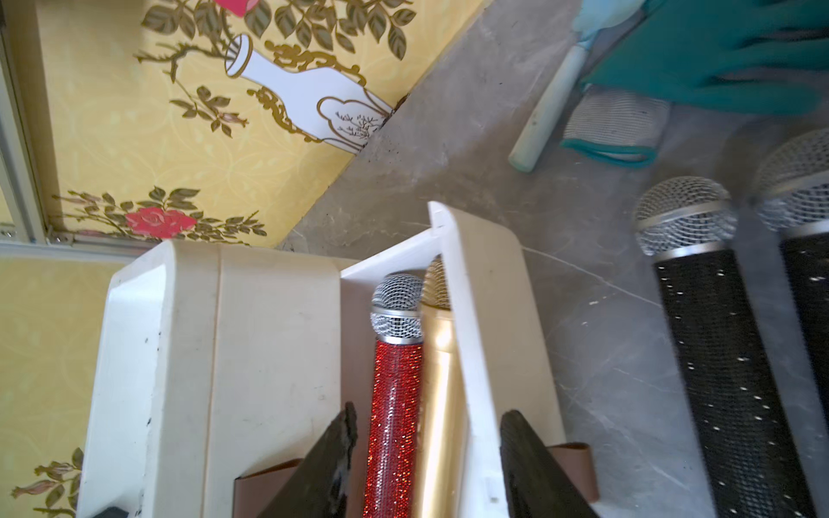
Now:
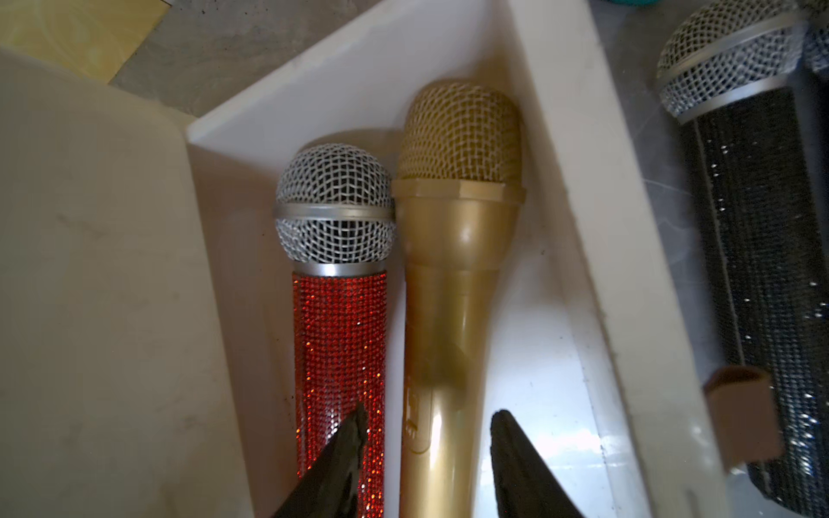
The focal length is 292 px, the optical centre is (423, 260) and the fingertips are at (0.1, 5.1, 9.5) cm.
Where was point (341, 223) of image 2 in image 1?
[394, 318]
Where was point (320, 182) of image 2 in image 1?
[387, 297]
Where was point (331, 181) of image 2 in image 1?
[392, 297]
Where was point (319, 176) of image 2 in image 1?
[387, 294]
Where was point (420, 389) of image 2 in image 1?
[429, 412]
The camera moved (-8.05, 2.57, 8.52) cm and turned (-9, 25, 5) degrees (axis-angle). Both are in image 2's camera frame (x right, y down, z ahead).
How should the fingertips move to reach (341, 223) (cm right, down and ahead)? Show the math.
Match in image 1: (394, 318)
Lens distortion: small
With the camera's turn undone = (394, 318) rotated by (9, -25, -5) degrees = (256, 285)
Shift in x = 256 − 341 = -85 px
Pixels from centre = 256 − 423 = -167 px
Depth = (focal length × move right − pixels from centre × move ahead) ÷ shift = (292 × (-8.05) − (-167) × 8.52) ÷ (-85) = (-2350.6 − (-1422.84)) ÷ (-85) = -927.76 ÷ (-85) = 10.9 cm
Right of the camera = (x − centre x) × depth ÷ focal length = (341 − 423) × 10.9 ÷ 292 = -3.1 cm
Down from the camera = (y − centre y) × depth ÷ focal length = (223 − 260) × 10.9 ÷ 292 = -1.4 cm
From the fingertips = (right, down, depth) − fingertips = (-3.1, -1.4, 10.9) − (0.1, 5.1, 9.5) = (-3.2, -6.5, 1.4) cm
Between the fingers? no
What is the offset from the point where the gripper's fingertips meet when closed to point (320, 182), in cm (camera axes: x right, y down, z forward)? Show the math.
Match in image 1: (387, 297)
Lens distortion: small, but non-square pixels can throw off triangulation
Depth by eye ≈ 11.0 cm
Right of the camera ≈ -3.9 cm
Down from the camera ≈ -2.7 cm
From the fingertips = (right, down, depth) − fingertips = (-3.9, -2.7, 11.0) − (0.1, 5.1, 9.5) = (-4.0, -7.8, 1.5) cm
Between the fingers? no
